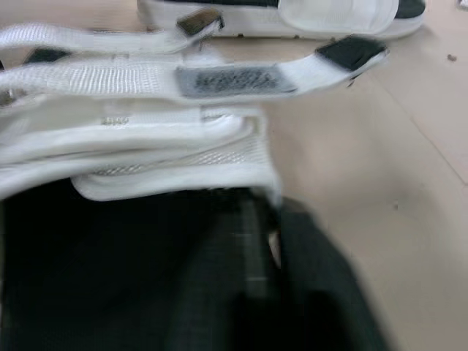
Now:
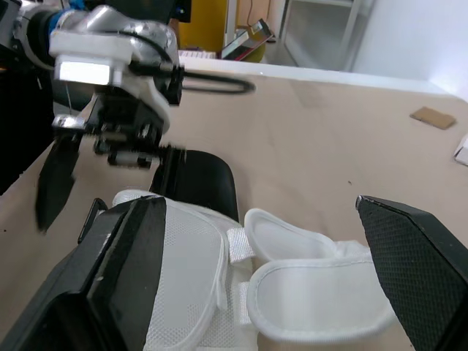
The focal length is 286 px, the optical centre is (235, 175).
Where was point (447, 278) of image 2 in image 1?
on the gripper
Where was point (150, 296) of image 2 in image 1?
on the gripper
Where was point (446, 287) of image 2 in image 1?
on the gripper
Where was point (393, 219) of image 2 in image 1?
on the gripper
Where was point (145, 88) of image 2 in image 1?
out of view
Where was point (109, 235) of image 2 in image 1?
on the gripper
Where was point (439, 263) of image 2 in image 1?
on the gripper
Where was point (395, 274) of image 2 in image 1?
on the gripper
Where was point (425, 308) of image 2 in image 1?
on the gripper
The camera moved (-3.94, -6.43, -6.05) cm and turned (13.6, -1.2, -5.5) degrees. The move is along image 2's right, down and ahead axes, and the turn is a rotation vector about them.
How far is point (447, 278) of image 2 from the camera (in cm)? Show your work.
In image 1: it moves with the camera, so can't triangulate
Estimated depth ≈ 6.1 cm
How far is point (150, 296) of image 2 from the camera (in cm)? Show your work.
In image 1: it moves with the camera, so can't triangulate
Estimated depth ≈ 7.8 cm
